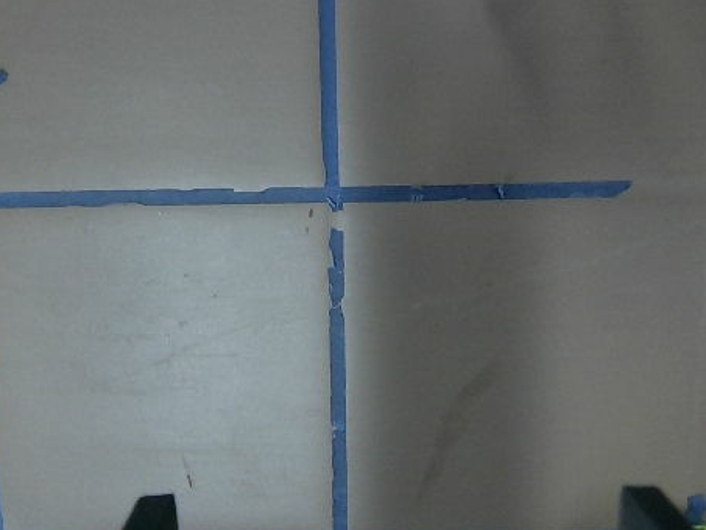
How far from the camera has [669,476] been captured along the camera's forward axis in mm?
495

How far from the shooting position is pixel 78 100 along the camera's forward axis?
1.453 feet

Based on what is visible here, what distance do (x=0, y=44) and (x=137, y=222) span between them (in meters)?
0.135

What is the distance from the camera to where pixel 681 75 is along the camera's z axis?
1.437ft

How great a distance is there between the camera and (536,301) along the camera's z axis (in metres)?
0.469

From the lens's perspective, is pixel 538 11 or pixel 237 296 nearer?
pixel 538 11

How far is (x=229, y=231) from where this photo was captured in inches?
18.12

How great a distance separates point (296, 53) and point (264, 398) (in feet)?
0.736

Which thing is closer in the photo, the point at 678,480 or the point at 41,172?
the point at 41,172

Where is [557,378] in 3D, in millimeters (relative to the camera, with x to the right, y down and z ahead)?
(134, 74, 480)

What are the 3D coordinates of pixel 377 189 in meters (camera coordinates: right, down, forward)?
(0.016, -0.048, 0.454)

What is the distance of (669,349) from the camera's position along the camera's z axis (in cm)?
47.5

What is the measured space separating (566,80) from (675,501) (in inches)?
11.53

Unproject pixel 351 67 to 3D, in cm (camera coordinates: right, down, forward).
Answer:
(-0.1, -12.0, 43.8)

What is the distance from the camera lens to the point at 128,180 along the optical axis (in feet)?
1.488

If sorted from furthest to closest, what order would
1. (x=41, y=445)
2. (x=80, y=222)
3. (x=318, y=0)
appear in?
1. (x=41, y=445)
2. (x=80, y=222)
3. (x=318, y=0)

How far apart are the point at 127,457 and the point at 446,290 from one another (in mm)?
245

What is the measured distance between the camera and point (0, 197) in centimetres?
45.6

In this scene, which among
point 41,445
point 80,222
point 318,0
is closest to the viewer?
point 318,0

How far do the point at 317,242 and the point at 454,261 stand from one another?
0.088 meters

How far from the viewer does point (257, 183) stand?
45.4 cm

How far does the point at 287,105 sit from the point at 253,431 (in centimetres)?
21.7

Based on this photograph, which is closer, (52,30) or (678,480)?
(52,30)
